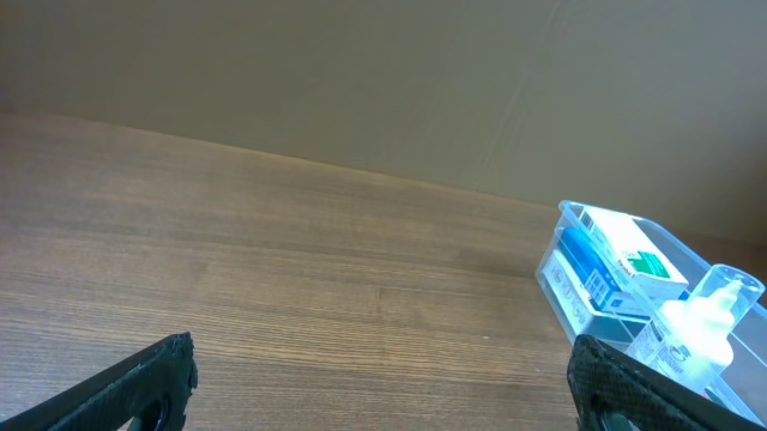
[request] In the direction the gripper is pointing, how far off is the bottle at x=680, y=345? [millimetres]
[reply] 140 millimetres.
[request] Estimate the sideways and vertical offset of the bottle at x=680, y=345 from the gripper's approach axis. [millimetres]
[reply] Right 215 millimetres, down 135 millimetres.
